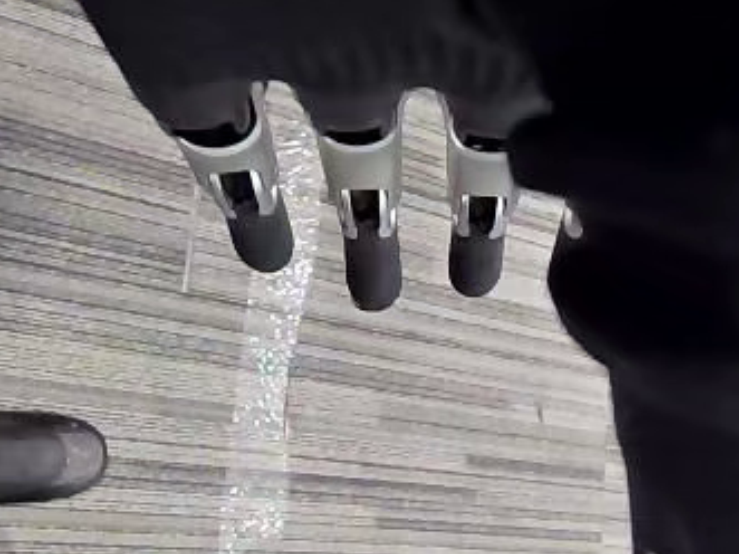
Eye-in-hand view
Question: How far from the camera would you say pixel 632,378 is in millimetres? Digits only.
Answer: 59

Question: Give me the range from the camera to pixel 68,325. [millimetres] Digits only.
Answer: 541

Question: I want the one farther from the camera, pixel 349,166 or pixel 77,72.
Answer: pixel 77,72

Question: Estimate depth: pixel 320,365. [millimetres] Digits only.
Answer: 604

